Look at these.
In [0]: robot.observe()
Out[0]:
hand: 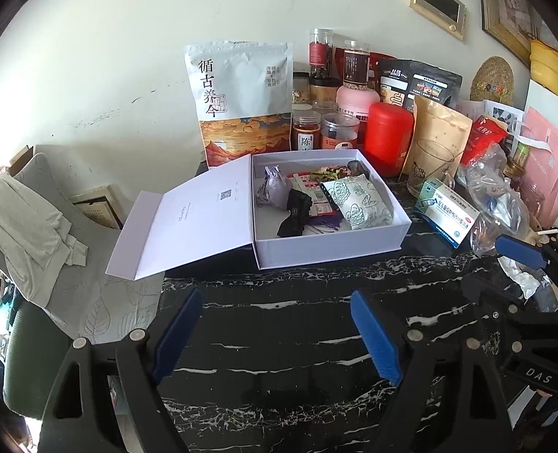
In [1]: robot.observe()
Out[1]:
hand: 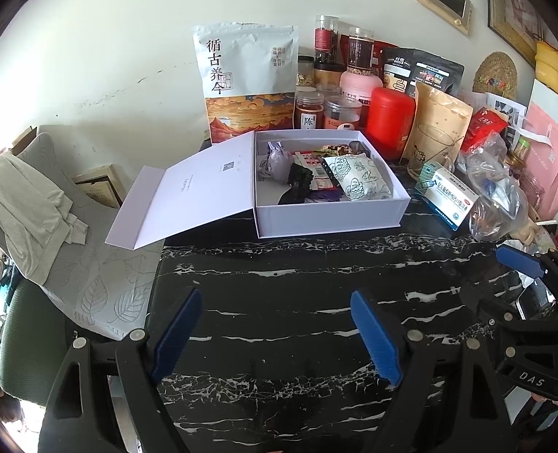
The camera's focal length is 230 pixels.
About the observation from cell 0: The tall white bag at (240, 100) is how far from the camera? 362 mm from the camera.
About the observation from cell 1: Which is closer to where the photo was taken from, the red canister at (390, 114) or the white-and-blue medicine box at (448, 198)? The nearer one is the white-and-blue medicine box.
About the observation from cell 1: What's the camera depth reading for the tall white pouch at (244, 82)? Close to 358 mm.
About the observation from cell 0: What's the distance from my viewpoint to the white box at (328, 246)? It's about 295 mm away.
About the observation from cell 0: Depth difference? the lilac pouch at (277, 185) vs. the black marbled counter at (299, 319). 103 mm farther.
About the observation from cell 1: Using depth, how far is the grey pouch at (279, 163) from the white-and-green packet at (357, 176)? It comes to 129 mm.
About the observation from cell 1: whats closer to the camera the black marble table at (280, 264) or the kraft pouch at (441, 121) Closer: the black marble table
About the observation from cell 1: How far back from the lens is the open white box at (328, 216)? 300 mm.
